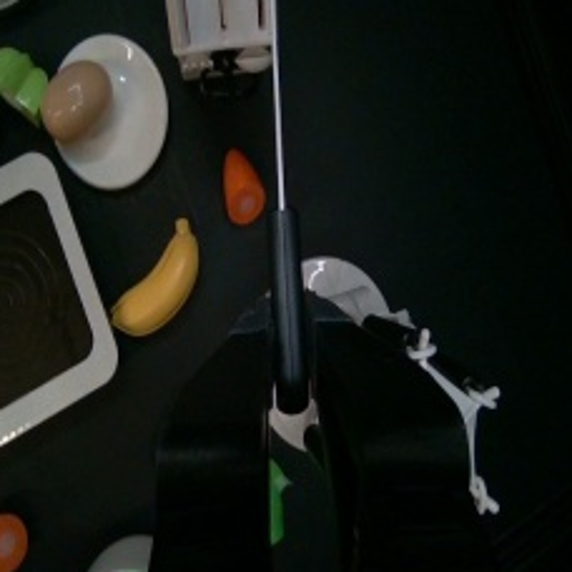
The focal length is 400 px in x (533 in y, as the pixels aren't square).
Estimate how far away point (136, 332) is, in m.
0.329
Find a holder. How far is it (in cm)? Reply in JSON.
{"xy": [217, 3], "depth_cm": 25.6}
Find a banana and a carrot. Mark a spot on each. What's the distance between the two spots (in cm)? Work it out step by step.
Banana: at (156, 282), depth ≈ 32.5 cm
Carrot: at (247, 189), depth ≈ 33.4 cm
Offset in the image plane ≈ 9.4 cm
Depth offset = 33.4 - 32.5 = 0.9 cm
Distance = √(offset in the image plane² + depth offset²) = √(9.4² + 0.9²) = 9.4 cm
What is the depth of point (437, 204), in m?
0.387
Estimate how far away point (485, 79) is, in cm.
39.4
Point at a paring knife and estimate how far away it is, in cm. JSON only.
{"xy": [282, 299], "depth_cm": 11.8}
